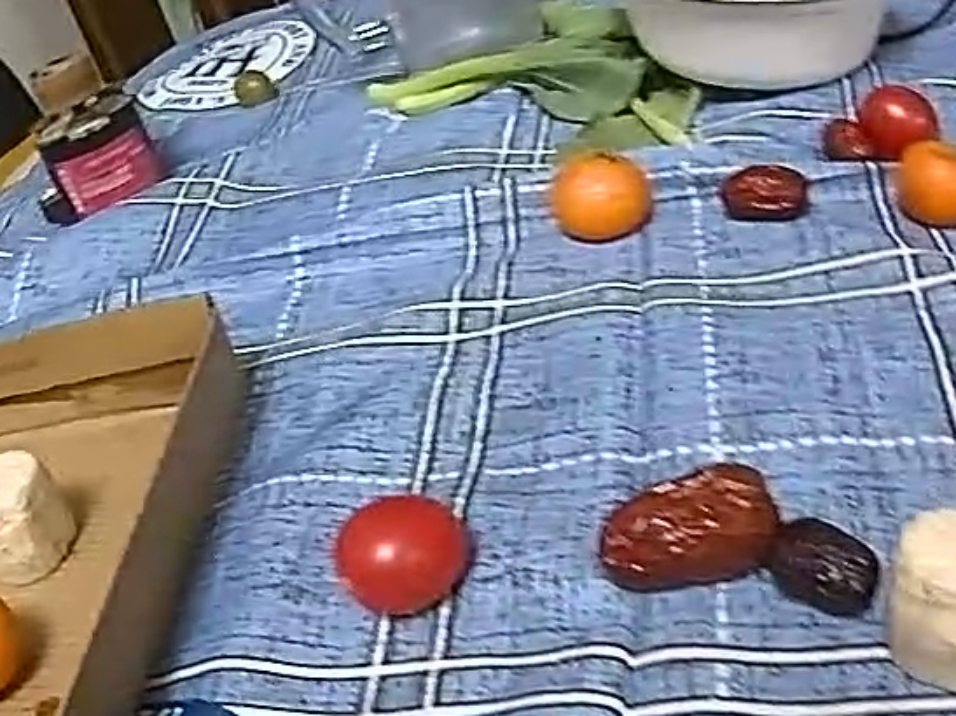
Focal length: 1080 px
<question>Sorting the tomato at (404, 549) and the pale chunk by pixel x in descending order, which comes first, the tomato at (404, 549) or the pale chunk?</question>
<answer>the pale chunk</answer>
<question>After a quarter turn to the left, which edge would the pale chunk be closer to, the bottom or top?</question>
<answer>top</answer>
